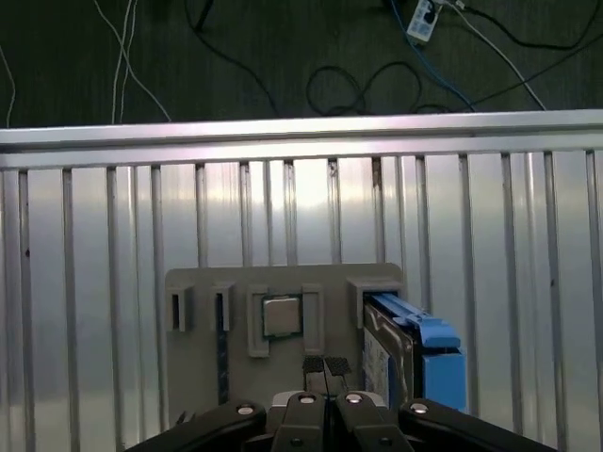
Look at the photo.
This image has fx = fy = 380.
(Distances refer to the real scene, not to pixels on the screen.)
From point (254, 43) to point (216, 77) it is 0.165 m.
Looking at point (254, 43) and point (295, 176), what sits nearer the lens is point (295, 176).
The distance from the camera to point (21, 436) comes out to 0.330 m.
